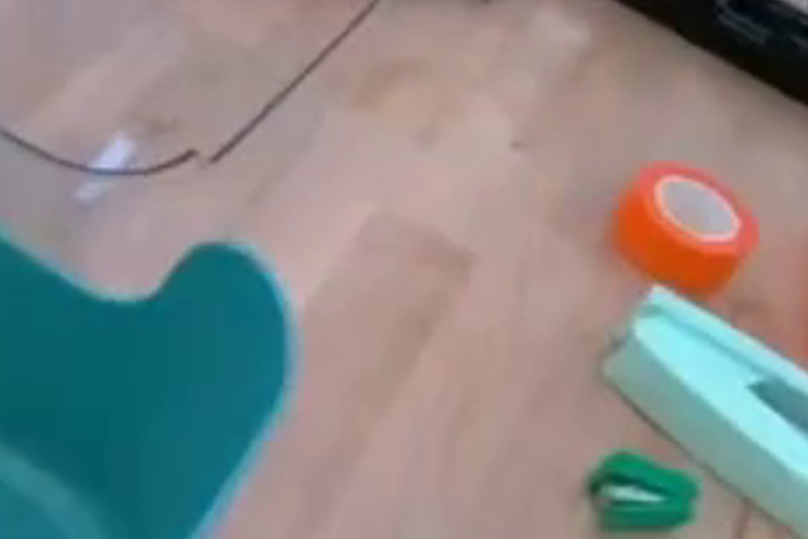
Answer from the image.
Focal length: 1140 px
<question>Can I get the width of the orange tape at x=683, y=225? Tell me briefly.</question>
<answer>Measured across, the orange tape at x=683, y=225 comes to 58 millimetres.</answer>
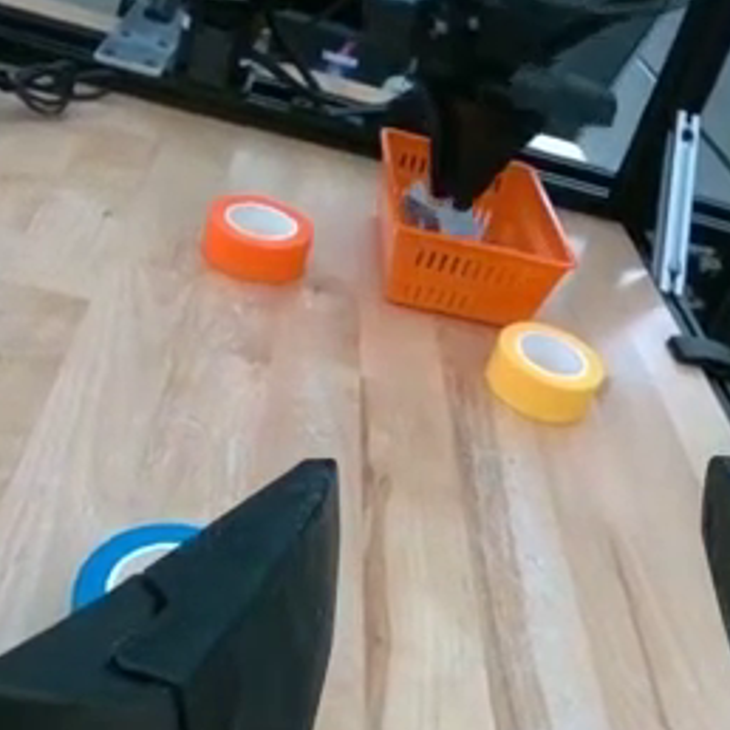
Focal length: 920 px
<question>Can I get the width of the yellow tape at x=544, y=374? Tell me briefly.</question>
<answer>Measured across, the yellow tape at x=544, y=374 comes to 57 millimetres.</answer>
